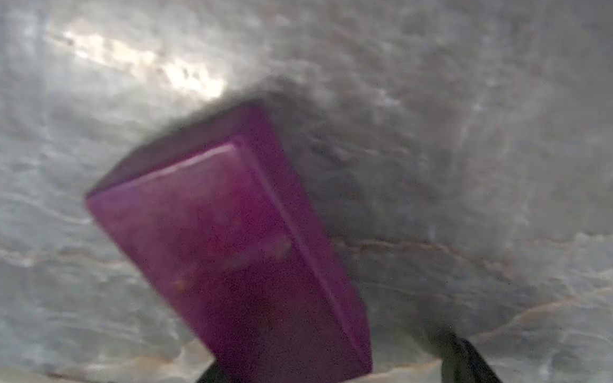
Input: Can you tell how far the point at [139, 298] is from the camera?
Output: 9.3 cm
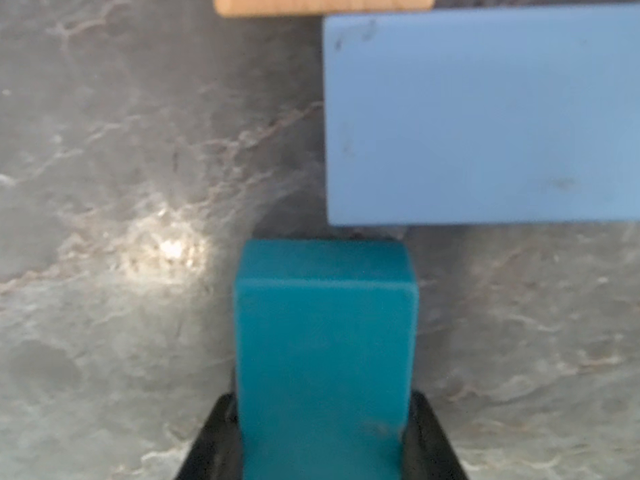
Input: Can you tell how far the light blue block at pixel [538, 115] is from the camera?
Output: 6.2 cm
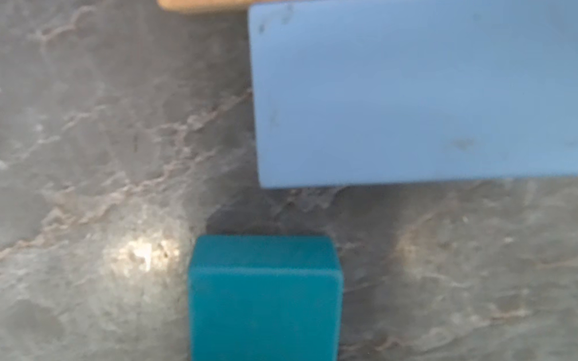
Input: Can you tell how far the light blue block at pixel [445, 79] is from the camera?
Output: 6.4 cm
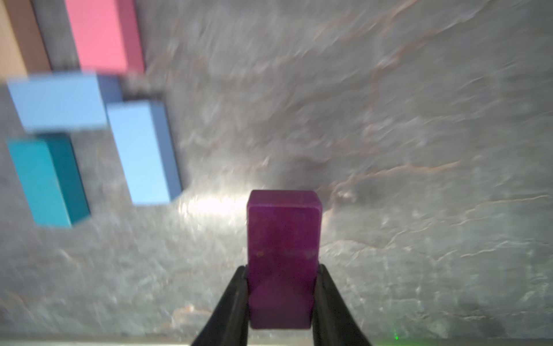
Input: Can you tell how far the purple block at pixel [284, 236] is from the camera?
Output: 7.6 cm
